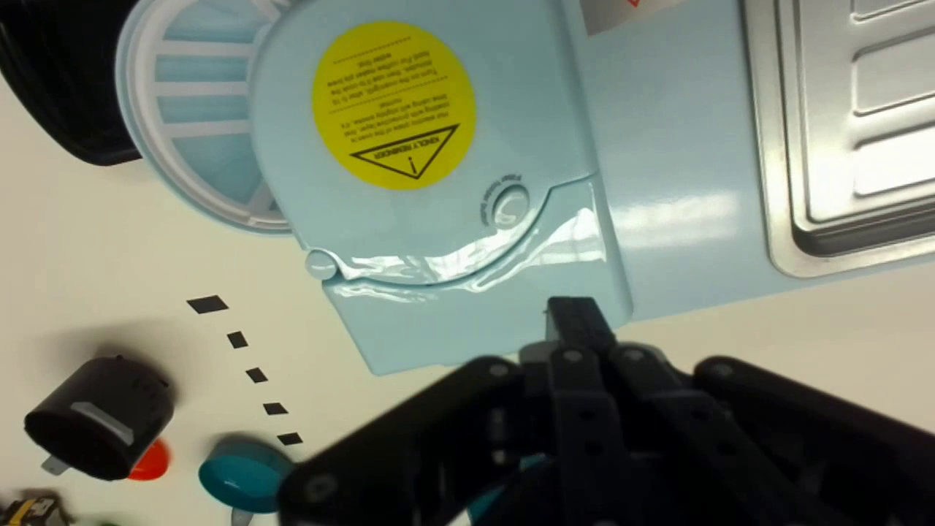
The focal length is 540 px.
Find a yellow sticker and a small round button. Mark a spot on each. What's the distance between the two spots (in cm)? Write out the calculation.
Yellow sticker: at (394, 110), depth ≈ 21.0 cm
Small round button: at (511, 207), depth ≈ 22.4 cm
Offset across the image ≈ 5.9 cm
Depth offset = 22.4 − 21.0 = 1.4 cm
Straight-line distance = √(offset across the image² + depth offset²) = √(5.9² + 1.4²) = 6.1 cm
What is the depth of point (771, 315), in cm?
44.5
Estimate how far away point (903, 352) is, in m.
0.448
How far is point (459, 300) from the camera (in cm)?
25.5
